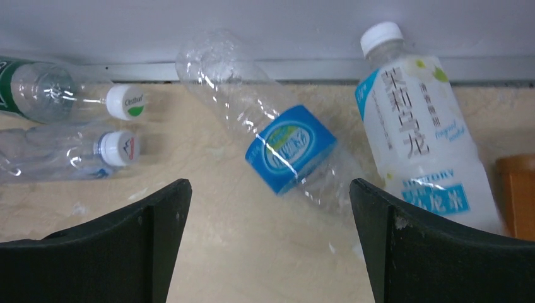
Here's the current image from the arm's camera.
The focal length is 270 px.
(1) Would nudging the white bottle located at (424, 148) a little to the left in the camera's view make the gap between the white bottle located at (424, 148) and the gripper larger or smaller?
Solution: smaller
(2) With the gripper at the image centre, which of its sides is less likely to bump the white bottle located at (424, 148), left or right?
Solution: left
